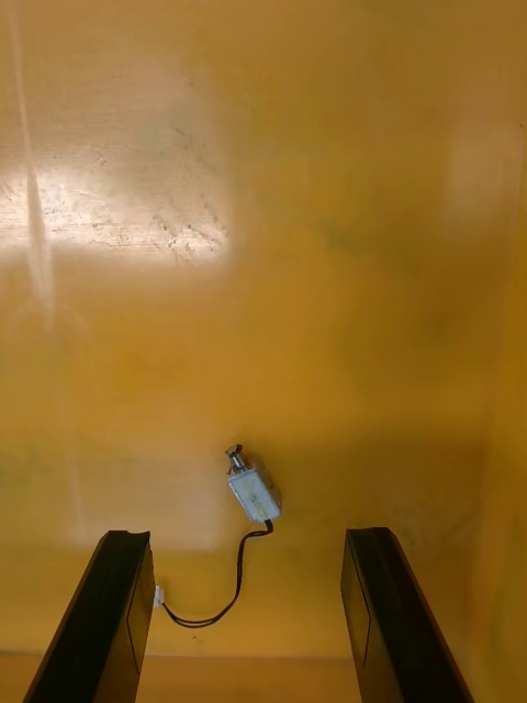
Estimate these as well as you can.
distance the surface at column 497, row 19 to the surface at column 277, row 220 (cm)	8
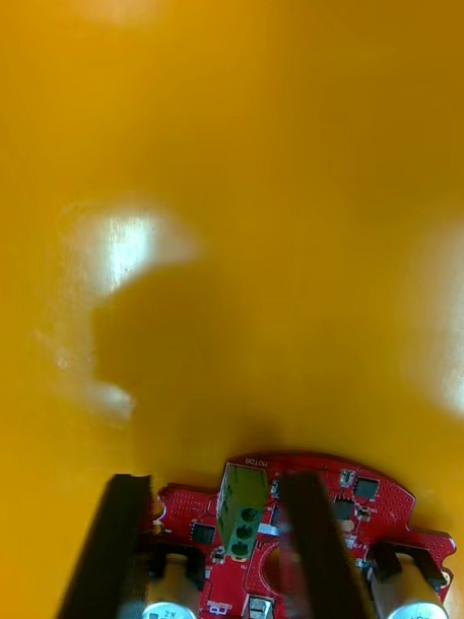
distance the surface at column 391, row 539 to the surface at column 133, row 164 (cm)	12
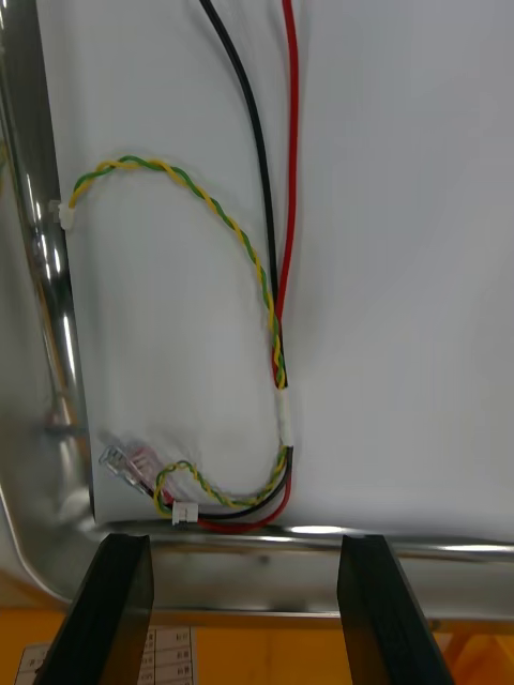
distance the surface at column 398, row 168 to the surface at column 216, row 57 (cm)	5
